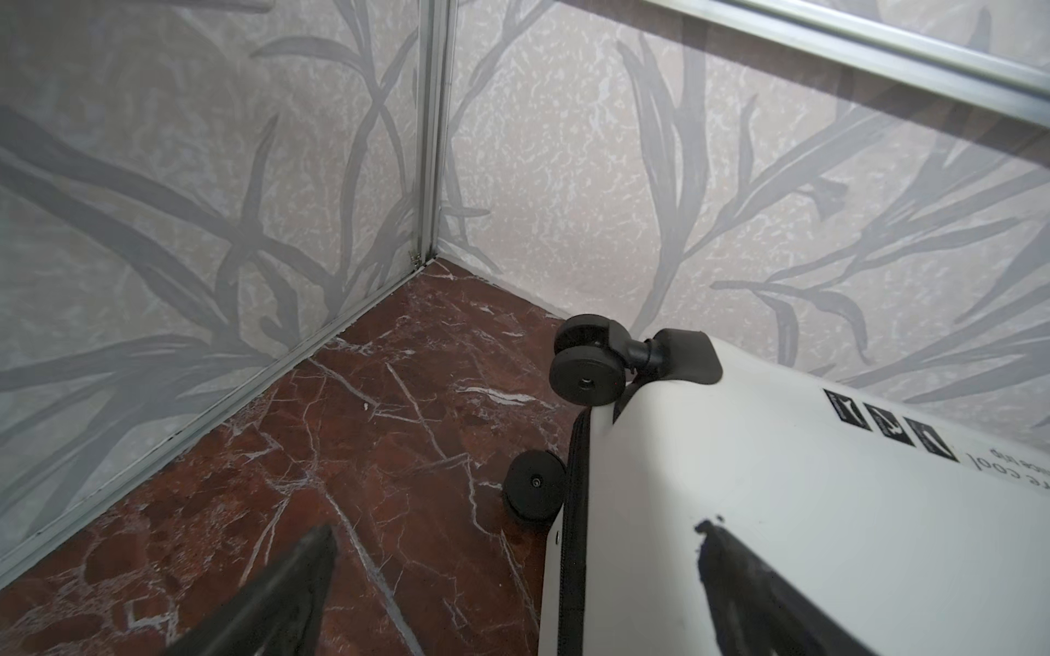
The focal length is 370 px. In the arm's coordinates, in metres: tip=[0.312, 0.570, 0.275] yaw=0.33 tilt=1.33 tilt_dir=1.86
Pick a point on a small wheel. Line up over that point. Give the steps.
Small wheel: at (585, 329)
Where the gripper would land: below the image
Offset right in the image ≈ 0.074 m
Offset up in the image ≈ 0.178 m
Image right, in the arm's axes = (cos(yaw), sin(yaw)) = (cos(0.33), sin(0.33)) = (0.946, 0.324)
Image up, in the arm's axes = (-sin(yaw), cos(yaw)) = (-0.324, 0.946)
Move = offset right × image right + offset up × image up = 0.074 × (0.946, 0.324) + 0.178 × (-0.324, 0.946) = (0.012, 0.192) m
Target = tip + move = (0.312, 0.570) + (0.012, 0.192) = (0.324, 0.762) m
Length of the move = √(0.012² + 0.192²) = 0.192 m
Already lined up (within 0.02 m)? 0.192 ≥ 0.02, so no
